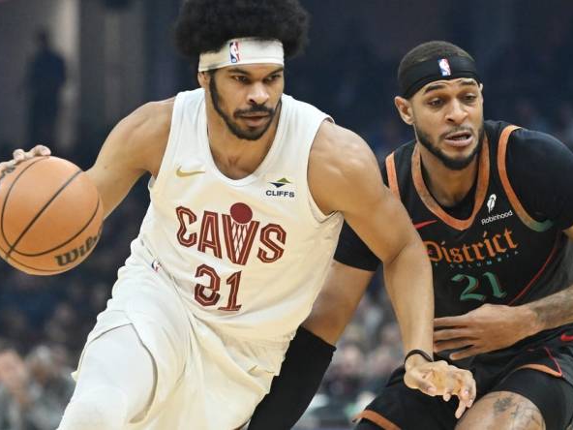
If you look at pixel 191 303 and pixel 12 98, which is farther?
pixel 12 98

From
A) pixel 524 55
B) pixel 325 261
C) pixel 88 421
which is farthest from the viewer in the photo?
pixel 524 55

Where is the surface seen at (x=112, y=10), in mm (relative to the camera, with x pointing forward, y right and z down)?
(17276, -2309, -2722)

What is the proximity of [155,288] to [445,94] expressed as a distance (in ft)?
4.38

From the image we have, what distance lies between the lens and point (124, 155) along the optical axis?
4.90 m

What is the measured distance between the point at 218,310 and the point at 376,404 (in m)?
0.75

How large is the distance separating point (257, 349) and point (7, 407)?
21.9 ft

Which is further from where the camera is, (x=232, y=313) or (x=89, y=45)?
(x=89, y=45)

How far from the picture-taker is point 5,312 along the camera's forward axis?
14745mm

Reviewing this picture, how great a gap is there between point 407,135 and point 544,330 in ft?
36.2

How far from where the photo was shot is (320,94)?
673 inches

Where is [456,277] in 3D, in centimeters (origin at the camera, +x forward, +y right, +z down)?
(510, 67, 25)

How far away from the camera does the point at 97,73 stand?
58.0ft

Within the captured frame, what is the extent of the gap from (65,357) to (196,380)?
8.21 m

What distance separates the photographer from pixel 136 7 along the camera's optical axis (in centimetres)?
1722

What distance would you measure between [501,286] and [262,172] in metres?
1.06

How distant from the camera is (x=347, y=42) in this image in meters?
17.4

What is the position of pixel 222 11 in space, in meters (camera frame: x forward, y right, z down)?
(4.86, -0.24, -0.76)

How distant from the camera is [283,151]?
4.86 meters

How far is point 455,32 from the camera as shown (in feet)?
56.6

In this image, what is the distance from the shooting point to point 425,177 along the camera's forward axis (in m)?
5.14

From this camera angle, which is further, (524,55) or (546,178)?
(524,55)

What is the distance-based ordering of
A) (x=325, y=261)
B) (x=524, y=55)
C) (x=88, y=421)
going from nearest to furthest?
(x=88, y=421)
(x=325, y=261)
(x=524, y=55)
